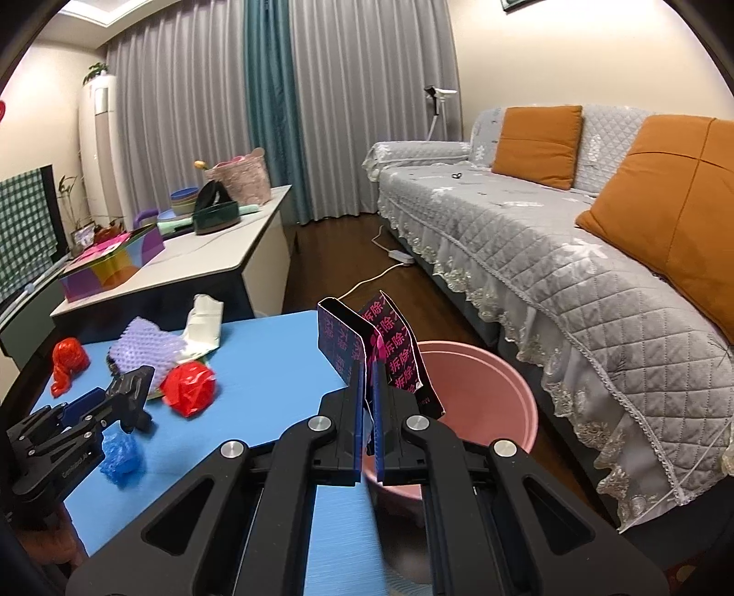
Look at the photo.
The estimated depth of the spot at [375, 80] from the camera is 68 in.
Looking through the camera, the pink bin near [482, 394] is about 16 in away.
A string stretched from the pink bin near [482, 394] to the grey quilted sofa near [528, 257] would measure 11 in.
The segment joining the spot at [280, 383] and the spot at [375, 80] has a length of 91 in.
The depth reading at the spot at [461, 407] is 17 in.
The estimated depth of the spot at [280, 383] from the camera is 13 in.
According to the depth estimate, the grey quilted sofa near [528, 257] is 19 in from the camera.
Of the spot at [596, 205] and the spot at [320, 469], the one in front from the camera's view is the spot at [320, 469].
